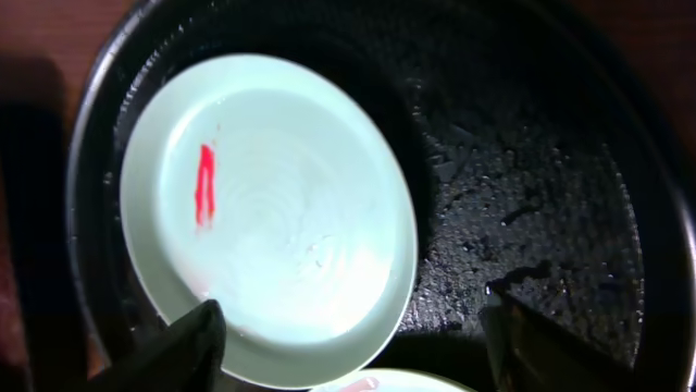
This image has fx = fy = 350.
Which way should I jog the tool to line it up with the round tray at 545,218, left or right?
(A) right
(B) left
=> A
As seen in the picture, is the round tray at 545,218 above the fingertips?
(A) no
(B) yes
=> B
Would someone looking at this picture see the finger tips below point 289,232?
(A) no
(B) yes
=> B
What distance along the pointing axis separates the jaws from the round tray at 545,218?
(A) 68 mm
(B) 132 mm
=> A
